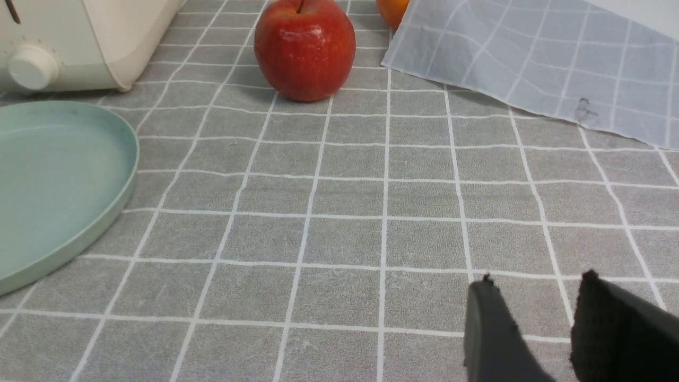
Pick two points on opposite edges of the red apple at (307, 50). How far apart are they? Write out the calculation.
Physical span ≈ 7.9 cm
Edge pixels: (254, 50), (355, 50)
Span in pixels = 355 - 254 = 101 px
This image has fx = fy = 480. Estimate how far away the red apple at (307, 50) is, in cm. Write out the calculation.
Distance = focal length × physical span / span in pixels = 480 × 7.9 / 101 = 37.5 cm
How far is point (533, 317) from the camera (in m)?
0.247
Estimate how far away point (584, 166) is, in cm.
33.4
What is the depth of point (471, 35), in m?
0.413
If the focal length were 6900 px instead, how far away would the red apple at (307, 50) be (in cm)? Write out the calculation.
Distance = focal length × physical span / span in pixels = 6900 × 7.9 / 101 = 539.7 cm
